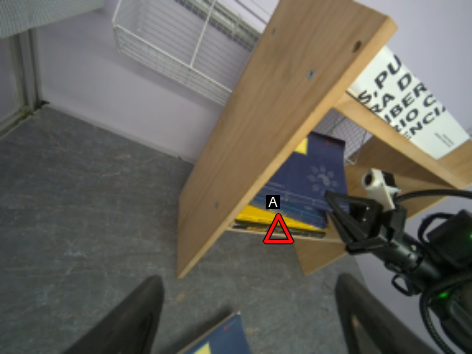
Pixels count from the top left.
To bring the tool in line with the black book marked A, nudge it right.
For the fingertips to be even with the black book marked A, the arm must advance 20.2 centimetres.
